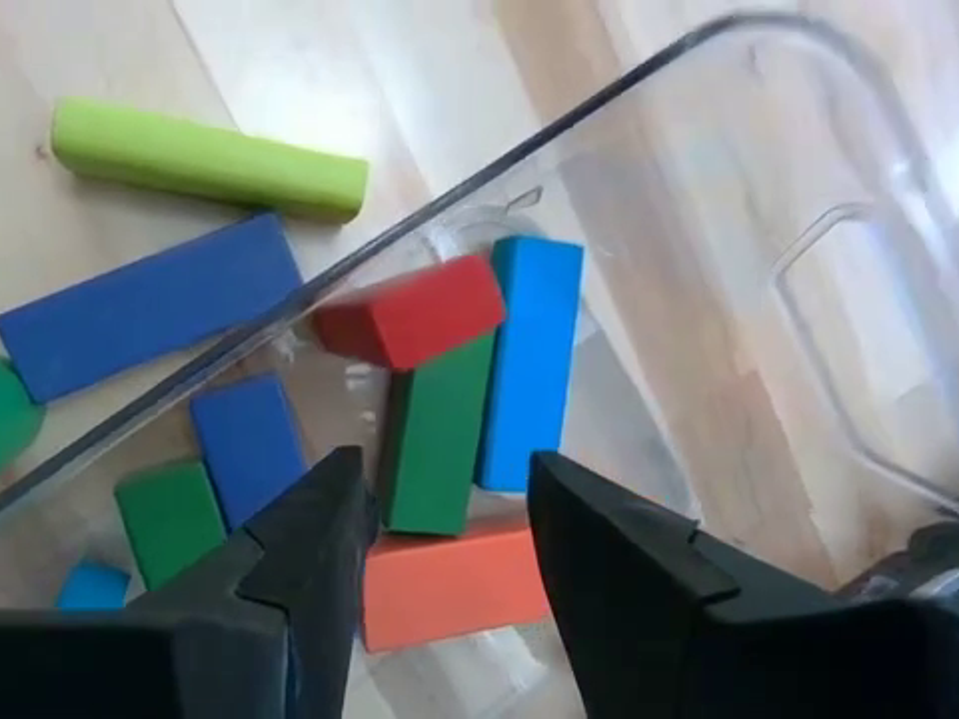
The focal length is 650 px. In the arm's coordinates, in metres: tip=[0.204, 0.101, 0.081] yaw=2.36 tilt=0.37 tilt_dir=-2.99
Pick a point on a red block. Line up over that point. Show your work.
Red block: at (402, 320)
Going straight down, the gripper lands at: (361, 404)
Gap right in the picture ≈ -0.005 m (as if seen from straight overhead; perspective puts the point's pixel right of the landing spot)
Gap up in the picture ≈ 0.026 m
Picture right, in the arm's axes = (cos(yaw), sin(yaw)) = (cos(2.36), sin(2.36)) = (-0.710, 0.704)
Picture up, in the arm's axes = (-sin(yaw), cos(yaw)) = (-0.704, -0.710)
Move = gap right * picture right + gap up * picture up = -0.005 * (-0.710, 0.704) + 0.026 * (-0.704, -0.710) = (-0.015, -0.022) m
Goal = tip + move = (0.204, 0.101) + (-0.015, -0.022) = (0.189, 0.079) m
Length of the move = sqrt((-0.015)^2 + (-0.022)^2) = 0.027 m
Lined up before the move (within 0.02 m)? 0.027 >= 0.02, so no
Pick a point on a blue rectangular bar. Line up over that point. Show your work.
Blue rectangular bar: at (534, 262)
Going straight down, the gripper lands at: (361, 404)
Gap right in the picture ≈ 0.048 m
Gap up in the picture ≈ 0.043 m
Picture right, in the arm's axes = (cos(yaw), sin(yaw)) = (cos(2.36), sin(2.36)) = (-0.710, 0.704)
Picture up, in the arm's axes = (-sin(yaw), cos(yaw)) = (-0.704, -0.710)
Move = gap right * picture right + gap up * picture up = 0.048 * (-0.710, 0.704) + 0.043 * (-0.704, -0.710) = (-0.064, 0.003) m
Goal = tip + move = (0.204, 0.101) + (-0.064, 0.003) = (0.140, 0.104) m
Length of the move = sqrt((-0.064)^2 + 0.003^2) = 0.064 m
Lined up before the move (within 0.02 m)? 0.064 >= 0.02, so no
